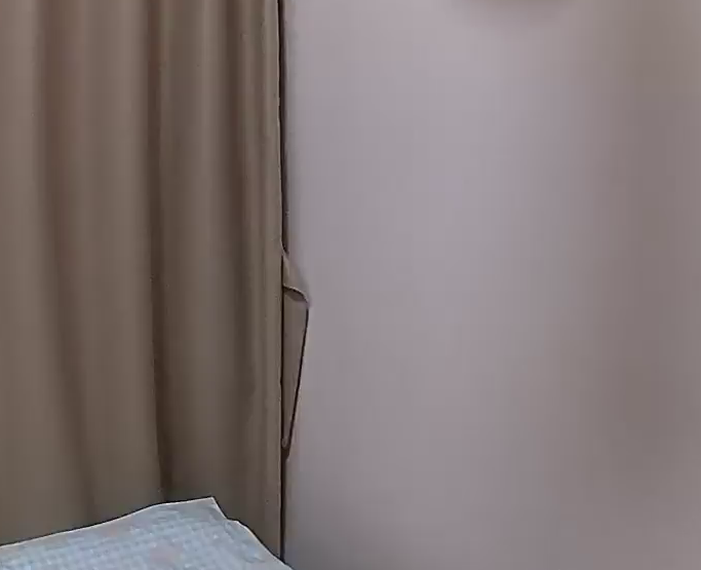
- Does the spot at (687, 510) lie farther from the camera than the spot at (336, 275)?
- Nope.
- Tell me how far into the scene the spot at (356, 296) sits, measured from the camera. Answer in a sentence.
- That's 104.2 centimetres.
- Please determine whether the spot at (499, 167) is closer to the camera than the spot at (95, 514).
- Yep.
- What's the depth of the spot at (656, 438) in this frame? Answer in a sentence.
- Its depth is about 63.3 centimetres.
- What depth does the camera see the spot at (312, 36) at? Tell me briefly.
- Around 108.0 centimetres.
